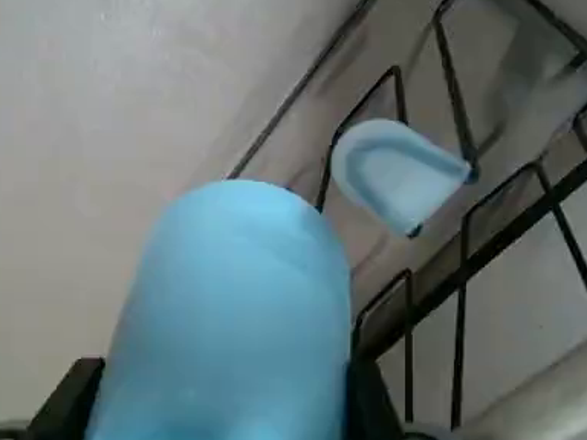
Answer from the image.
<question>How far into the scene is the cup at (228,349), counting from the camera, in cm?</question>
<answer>Approximately 12.1 centimeters.</answer>
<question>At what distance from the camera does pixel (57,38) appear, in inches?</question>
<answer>Approximately 11.0 inches.</answer>
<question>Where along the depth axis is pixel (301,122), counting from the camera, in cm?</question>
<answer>Approximately 29.1 centimeters.</answer>
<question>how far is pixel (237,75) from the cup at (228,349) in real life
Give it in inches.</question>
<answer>Approximately 7.3 inches.</answer>
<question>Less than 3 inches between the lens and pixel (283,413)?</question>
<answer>No.</answer>
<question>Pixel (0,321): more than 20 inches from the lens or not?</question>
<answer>No.</answer>
